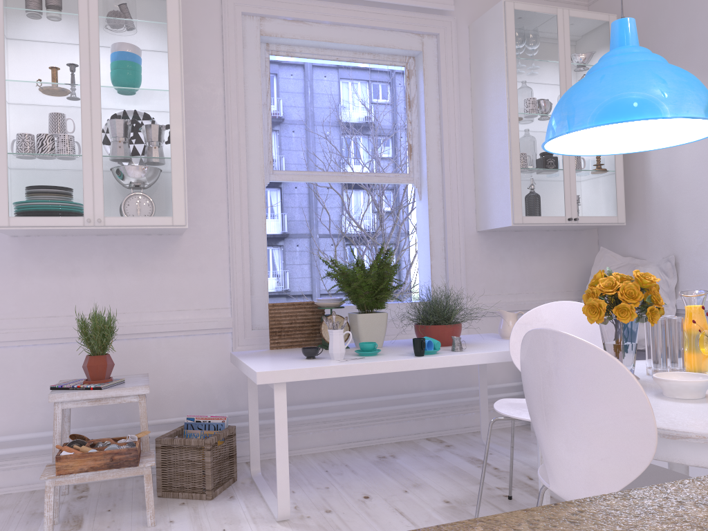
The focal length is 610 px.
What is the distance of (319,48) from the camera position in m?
3.71

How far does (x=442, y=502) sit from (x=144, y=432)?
1297 mm

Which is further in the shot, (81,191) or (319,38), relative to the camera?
(319,38)

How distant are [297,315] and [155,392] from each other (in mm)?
854

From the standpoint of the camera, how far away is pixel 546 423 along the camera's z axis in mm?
1431

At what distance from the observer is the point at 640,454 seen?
1.24 metres

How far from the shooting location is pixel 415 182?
3894 mm

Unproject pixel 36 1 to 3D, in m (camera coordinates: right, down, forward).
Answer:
(-1.41, -1.17, 2.73)

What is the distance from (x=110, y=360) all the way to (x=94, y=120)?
3.57 feet

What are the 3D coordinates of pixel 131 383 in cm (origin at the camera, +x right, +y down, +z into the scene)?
(-100, 53, 274)

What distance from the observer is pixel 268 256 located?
268 inches

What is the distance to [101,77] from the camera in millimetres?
2805

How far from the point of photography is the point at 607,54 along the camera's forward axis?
6.76ft

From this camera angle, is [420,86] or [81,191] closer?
[81,191]

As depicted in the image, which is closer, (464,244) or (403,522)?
(403,522)

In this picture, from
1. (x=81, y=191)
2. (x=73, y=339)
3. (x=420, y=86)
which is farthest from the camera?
(x=420, y=86)

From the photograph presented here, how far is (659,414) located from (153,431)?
256 cm

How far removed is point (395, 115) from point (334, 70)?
0.48 meters

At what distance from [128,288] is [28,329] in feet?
1.65

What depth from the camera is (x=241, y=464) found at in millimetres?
3260

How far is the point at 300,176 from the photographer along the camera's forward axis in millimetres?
3647

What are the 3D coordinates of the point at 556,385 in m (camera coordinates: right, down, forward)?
(0.46, 0.27, 1.38)

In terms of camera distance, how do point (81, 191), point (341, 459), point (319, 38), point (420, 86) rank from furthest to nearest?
point (420, 86) → point (319, 38) → point (341, 459) → point (81, 191)
